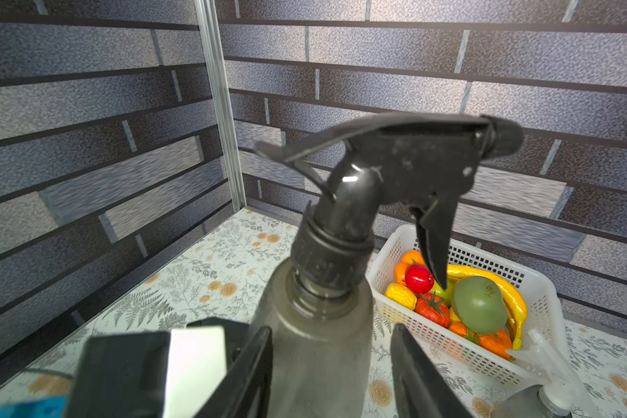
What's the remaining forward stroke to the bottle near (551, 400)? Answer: Around 11.7 cm forward.
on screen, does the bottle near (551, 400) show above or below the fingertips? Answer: The bottle near (551, 400) appears below the fingertips in the photo.
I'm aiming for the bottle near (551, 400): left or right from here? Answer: Looks like right.
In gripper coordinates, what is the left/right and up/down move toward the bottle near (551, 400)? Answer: It's 28.1 cm right and 27.2 cm down.
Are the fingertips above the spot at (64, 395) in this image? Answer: Yes.
